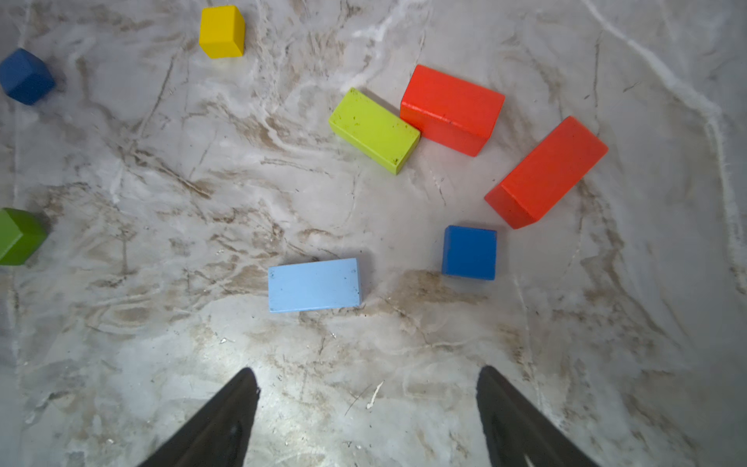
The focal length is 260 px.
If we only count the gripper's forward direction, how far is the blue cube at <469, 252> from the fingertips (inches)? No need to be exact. 3 inches
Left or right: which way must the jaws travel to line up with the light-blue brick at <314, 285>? left
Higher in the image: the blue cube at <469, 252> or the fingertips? the blue cube at <469, 252>
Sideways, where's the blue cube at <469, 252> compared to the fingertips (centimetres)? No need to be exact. 7 centimetres right
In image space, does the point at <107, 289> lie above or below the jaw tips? above
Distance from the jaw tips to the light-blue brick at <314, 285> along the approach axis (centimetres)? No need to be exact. 8 centimetres
